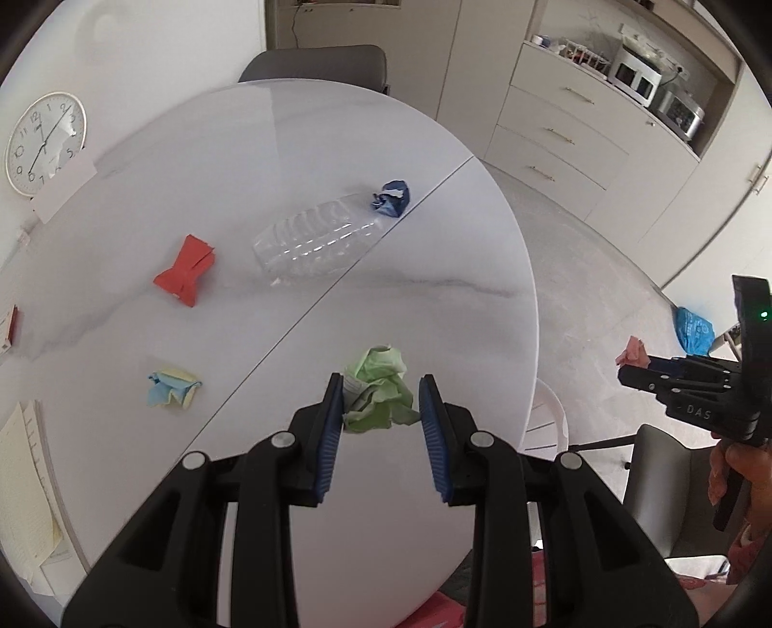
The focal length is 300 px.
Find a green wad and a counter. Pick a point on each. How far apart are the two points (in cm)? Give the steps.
Green wad: pixel (379, 392), depth ≈ 11.2 cm
Counter: pixel (434, 300), depth ≈ 29.3 cm
Offset in the image plane ≈ 6.9 cm
Depth offset = 29.3 − 11.2 = 18.1 cm
Distance = √(offset in the image plane² + depth offset²) = √(6.9² + 18.1²) = 19.4 cm
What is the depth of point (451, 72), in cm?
132.1
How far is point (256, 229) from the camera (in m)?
0.318
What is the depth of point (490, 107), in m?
1.378
